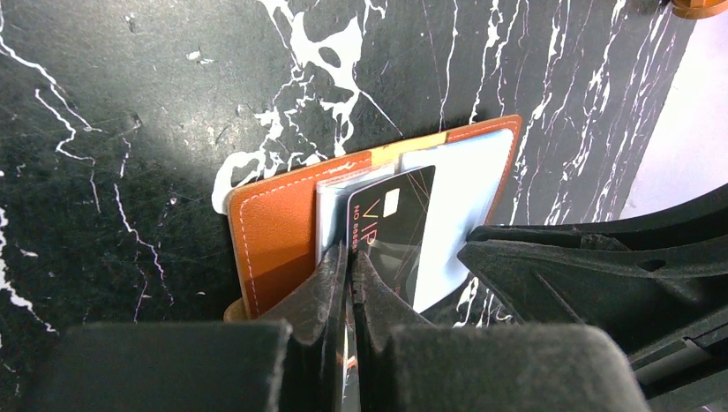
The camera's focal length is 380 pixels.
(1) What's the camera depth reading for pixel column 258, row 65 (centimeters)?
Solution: 10.7 centimeters.
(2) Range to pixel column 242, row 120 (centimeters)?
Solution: Estimated at 10.9 centimeters.
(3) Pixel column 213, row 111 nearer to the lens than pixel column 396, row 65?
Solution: Yes.
